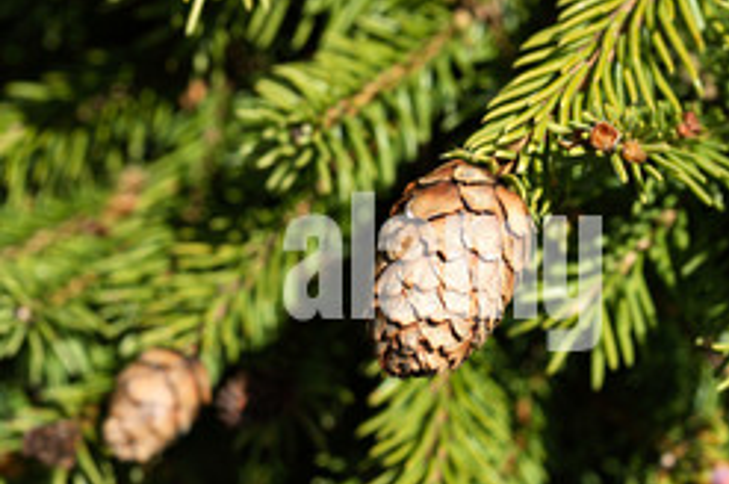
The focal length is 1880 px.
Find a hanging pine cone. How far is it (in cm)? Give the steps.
Pixel: (447, 270)
Opposite edges: (405, 373), (485, 172)
Size in the image = √((485 - 405)² + (373 - 172)²) = 216 px
Real size ≈ 3.2 cm
Distance from the camera = focal length · real size / size in the image = 1880 · 3.2 / 216 = 27.9 cm
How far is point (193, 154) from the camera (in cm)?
37.0
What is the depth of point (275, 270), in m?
0.346
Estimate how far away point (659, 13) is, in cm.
31.3
